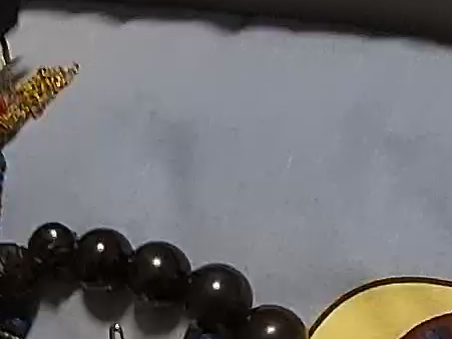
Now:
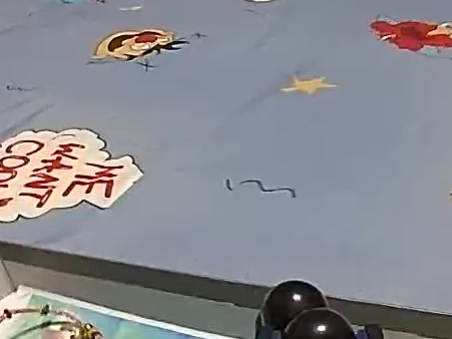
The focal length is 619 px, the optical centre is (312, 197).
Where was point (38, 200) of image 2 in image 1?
out of view
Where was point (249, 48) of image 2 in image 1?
out of view
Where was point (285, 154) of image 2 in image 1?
out of view
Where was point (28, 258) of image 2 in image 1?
out of view
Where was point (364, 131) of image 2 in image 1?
out of view
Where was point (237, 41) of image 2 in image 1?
out of view
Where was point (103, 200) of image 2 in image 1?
out of view
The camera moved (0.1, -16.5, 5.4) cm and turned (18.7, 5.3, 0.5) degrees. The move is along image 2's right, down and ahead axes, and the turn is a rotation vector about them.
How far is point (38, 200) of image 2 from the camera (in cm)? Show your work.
In image 1: out of view, so can't triangulate
Estimated depth: about 42.4 cm
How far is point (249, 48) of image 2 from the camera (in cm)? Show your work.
In image 1: out of view, so can't triangulate
Estimated depth: about 68.2 cm
